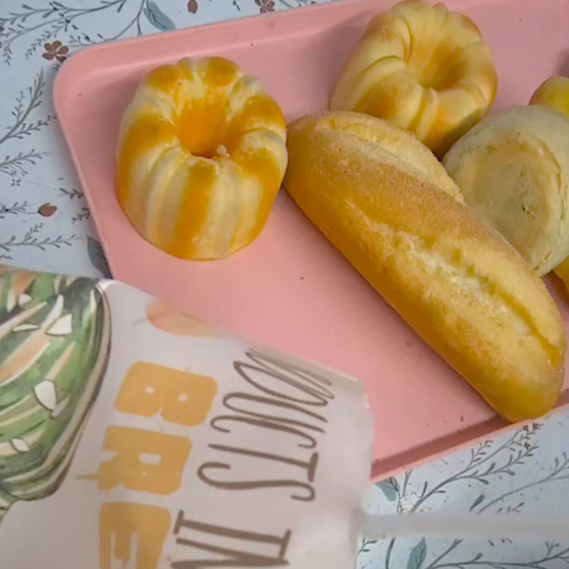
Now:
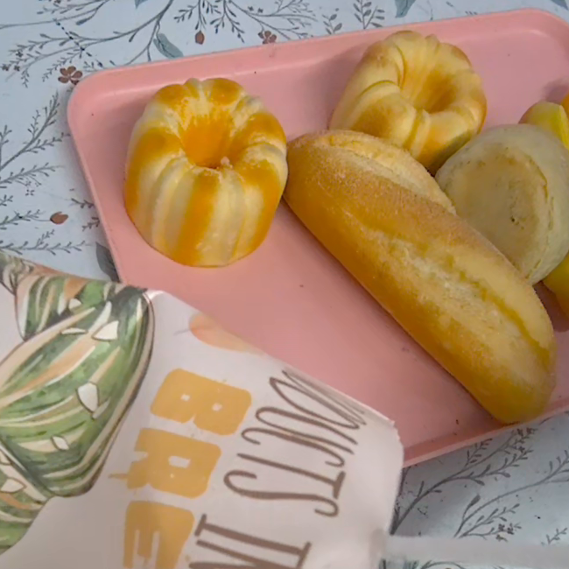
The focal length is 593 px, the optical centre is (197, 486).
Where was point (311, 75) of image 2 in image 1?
[311, 47]
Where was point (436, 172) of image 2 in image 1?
[443, 155]
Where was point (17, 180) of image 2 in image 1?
[2, 169]
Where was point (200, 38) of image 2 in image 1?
[193, 6]
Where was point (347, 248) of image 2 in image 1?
[349, 240]
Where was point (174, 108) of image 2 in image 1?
[167, 91]
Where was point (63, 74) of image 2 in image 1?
[48, 50]
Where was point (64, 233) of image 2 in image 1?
[53, 226]
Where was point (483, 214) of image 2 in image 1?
[492, 203]
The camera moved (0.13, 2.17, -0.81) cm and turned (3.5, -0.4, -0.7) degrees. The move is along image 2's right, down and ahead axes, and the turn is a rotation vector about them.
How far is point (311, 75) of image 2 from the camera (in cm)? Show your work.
In image 1: (311, 47)
Lens distortion: small, but non-square pixels can throw off triangulation
Depth ≈ 39.1 cm
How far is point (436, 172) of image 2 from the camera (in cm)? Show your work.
In image 1: (443, 155)
Lens distortion: small, but non-square pixels can throw off triangulation
Depth ≈ 34.7 cm
